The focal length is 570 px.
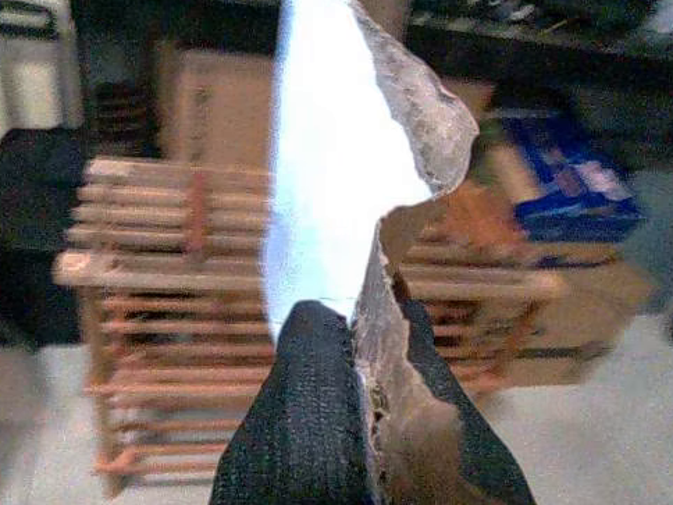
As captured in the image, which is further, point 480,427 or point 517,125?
point 517,125

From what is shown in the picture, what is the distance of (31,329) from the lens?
3.166ft

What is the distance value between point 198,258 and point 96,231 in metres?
0.125

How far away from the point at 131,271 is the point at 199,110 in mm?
293

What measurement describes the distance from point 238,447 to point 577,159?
1002mm

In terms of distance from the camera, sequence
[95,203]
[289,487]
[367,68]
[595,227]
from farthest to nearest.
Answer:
[595,227] → [95,203] → [367,68] → [289,487]

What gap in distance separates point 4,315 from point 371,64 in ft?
3.005

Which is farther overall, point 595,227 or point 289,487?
point 595,227

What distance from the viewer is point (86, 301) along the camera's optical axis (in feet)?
1.954

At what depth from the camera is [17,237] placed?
2.922 feet

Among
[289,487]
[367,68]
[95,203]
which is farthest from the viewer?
[95,203]

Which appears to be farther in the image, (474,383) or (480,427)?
(474,383)

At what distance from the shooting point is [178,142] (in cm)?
79.8

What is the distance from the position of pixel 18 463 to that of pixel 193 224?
533 millimetres

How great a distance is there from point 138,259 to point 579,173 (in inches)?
28.06

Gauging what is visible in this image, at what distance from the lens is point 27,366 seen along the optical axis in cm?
95.6

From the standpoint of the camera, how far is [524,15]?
80.7 cm

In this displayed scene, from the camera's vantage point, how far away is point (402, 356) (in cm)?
7.0

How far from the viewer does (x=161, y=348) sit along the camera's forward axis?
2.511 ft

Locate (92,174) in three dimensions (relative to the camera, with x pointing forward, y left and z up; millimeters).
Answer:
(729, 322, 102)

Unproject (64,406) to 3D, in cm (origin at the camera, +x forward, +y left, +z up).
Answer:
(91.0, 45.9, -26.0)

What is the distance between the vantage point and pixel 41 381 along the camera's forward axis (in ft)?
3.080

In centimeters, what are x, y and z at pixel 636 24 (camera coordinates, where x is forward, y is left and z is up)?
(86.3, -44.5, 33.8)
